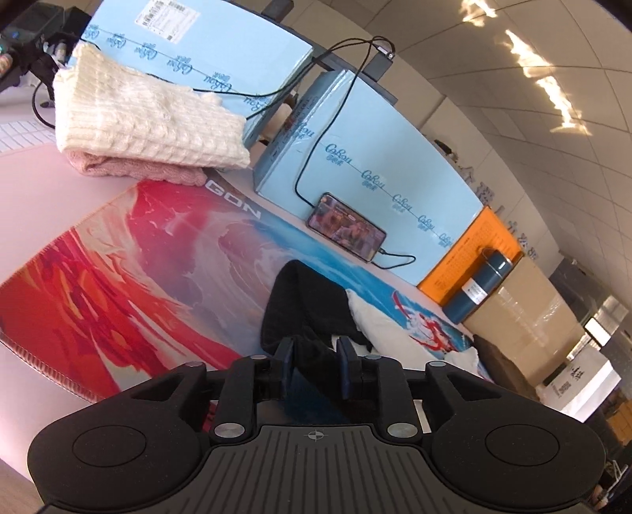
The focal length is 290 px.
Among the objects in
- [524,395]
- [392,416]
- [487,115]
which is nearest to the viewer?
[392,416]

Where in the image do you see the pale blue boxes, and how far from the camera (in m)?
(379,166), 0.531 m

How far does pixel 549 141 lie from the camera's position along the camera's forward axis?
7.755 ft

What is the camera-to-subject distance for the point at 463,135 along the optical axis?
12.722 feet

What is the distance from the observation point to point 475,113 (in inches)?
131.93

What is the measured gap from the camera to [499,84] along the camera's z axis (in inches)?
88.21

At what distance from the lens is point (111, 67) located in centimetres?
21.5

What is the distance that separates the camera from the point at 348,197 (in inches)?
21.76

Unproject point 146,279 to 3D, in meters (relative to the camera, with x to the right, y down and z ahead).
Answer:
(-0.121, 0.005, 0.185)

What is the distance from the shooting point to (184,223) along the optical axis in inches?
10.92

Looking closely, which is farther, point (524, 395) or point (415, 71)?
point (415, 71)

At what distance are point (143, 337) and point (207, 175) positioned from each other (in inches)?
12.57

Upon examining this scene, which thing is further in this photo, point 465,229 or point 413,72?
point 413,72

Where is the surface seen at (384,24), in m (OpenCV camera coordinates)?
(0.848, -3.109, 2.650)

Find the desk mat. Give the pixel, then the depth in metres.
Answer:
[166,253], 0.222 metres

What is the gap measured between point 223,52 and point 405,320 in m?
0.560

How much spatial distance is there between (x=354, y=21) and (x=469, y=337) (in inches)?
170.55

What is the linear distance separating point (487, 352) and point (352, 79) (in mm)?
646

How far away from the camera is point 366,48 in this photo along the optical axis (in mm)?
3254
